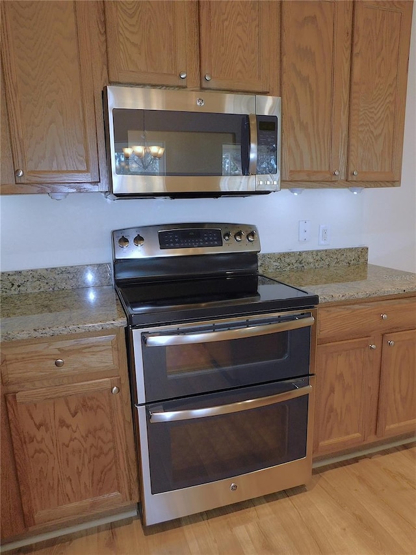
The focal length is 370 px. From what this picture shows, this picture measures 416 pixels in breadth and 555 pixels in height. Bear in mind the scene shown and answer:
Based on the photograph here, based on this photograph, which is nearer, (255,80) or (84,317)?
(84,317)

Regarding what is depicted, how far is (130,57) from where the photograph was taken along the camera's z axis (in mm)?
1425

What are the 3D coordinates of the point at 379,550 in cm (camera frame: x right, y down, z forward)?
(64, 101, 139)

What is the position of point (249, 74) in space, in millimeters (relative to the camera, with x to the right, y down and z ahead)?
(174, -856, 1576)

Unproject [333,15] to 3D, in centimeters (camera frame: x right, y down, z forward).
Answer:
(56, -117, 167)

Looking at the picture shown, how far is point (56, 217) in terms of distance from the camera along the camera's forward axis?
1723 millimetres

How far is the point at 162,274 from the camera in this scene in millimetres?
1750

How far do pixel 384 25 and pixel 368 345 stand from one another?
1498 mm

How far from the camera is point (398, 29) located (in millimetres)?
1779

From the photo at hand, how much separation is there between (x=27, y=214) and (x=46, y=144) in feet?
1.33

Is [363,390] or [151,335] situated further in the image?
[363,390]

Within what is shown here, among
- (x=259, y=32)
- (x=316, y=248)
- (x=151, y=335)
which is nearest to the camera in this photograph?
(x=151, y=335)

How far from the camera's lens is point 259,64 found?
1.59 metres

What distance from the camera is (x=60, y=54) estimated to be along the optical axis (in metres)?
1.37

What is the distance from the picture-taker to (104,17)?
1388mm

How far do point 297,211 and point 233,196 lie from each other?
1.37 ft

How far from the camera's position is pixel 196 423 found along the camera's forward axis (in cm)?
142

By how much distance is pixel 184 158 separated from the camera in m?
1.50

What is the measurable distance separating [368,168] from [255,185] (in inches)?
26.0

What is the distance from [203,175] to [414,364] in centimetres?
136

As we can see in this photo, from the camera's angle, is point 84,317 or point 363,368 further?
point 363,368

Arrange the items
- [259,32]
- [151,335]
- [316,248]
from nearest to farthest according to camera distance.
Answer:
[151,335] → [259,32] → [316,248]

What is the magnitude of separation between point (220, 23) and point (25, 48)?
75 cm
